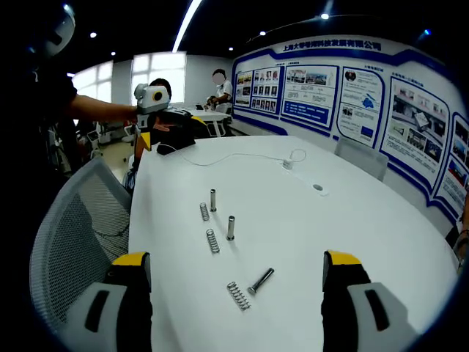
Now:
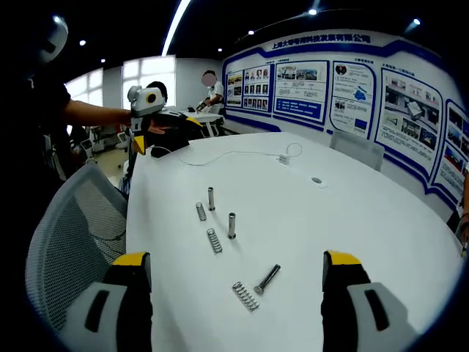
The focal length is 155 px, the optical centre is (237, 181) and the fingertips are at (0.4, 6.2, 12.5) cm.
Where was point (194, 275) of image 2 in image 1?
[192, 273]
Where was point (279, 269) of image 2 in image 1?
[272, 272]
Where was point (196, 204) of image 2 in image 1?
[200, 205]
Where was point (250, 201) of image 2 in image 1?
[251, 204]
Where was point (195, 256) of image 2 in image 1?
[194, 255]
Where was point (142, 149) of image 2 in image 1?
[148, 146]
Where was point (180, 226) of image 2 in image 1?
[182, 226]
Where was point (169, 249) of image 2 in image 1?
[170, 247]
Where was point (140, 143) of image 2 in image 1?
[146, 139]
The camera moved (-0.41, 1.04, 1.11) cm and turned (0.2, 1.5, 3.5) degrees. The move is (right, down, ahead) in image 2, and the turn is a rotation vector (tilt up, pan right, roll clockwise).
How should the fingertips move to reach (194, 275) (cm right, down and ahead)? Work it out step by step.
In image 1: (192, 273)
Lens distortion: too large to triangulate
Depth by eye ≈ 20.9 cm
Right of the camera ≈ -6.8 cm
Down from the camera ≈ 15.1 cm
From the fingertips = (right, down, depth) - fingertips = (-6.8, 15.1, 20.9) - (0.4, 6.2, 12.5) = (-7.2, 8.9, 8.4) cm
Would the fingertips close on that exact spot? no
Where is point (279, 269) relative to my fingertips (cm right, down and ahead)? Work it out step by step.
In image 1: (272, 272)
Lens distortion: too large to triangulate
Depth by eye ≈ 21.9 cm
Right of the camera ≈ 6.9 cm
Down from the camera ≈ 14.4 cm
From the fingertips = (right, down, depth) - fingertips = (6.9, 14.4, 21.9) - (0.4, 6.2, 12.5) = (6.5, 8.2, 9.4) cm
Would the fingertips close on that exact spot? no
